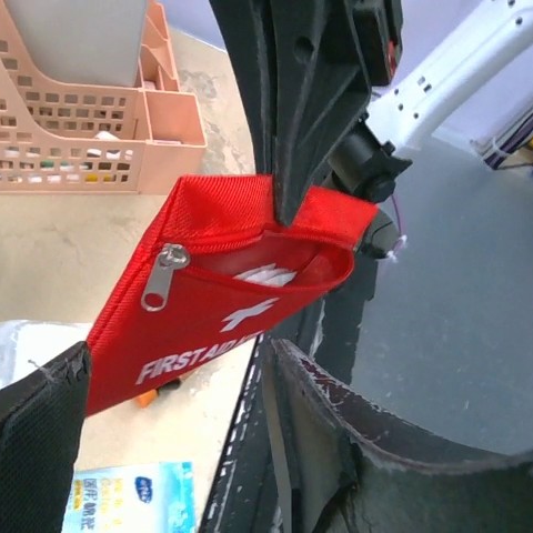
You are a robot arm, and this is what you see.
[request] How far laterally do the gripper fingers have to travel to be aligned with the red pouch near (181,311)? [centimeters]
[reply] 0.4 left
